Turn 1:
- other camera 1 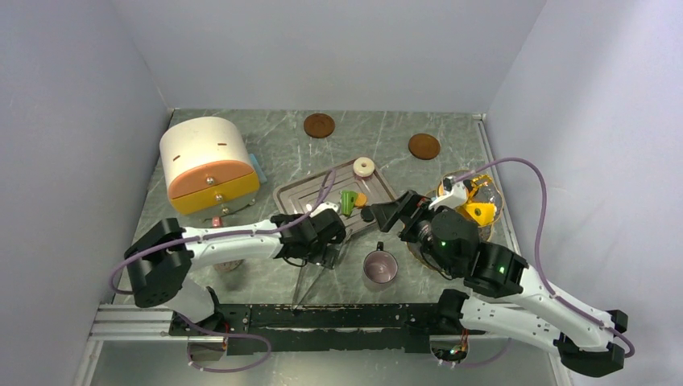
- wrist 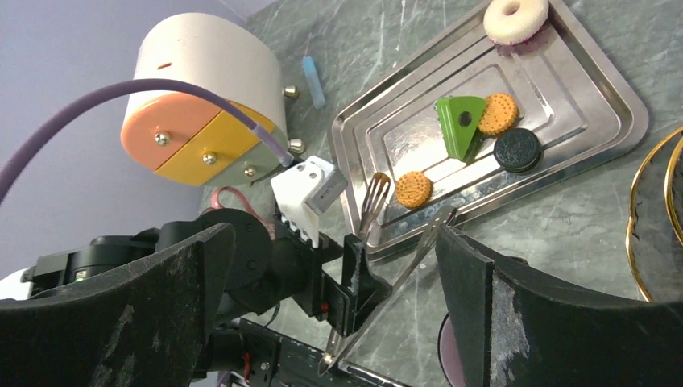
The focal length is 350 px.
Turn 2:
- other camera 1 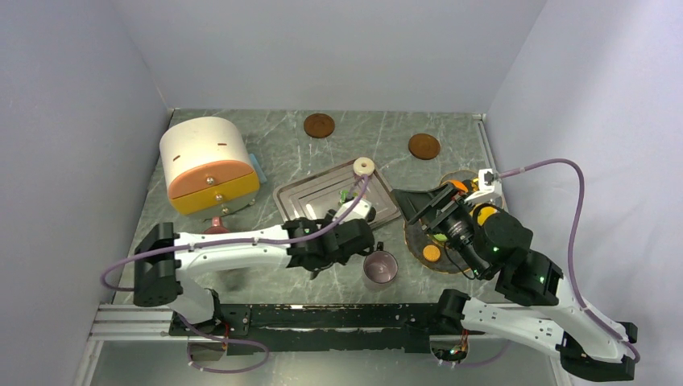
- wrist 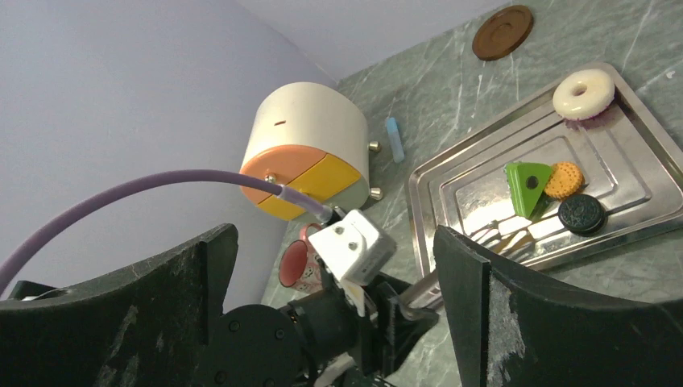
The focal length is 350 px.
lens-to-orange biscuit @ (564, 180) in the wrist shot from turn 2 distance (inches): 17.2
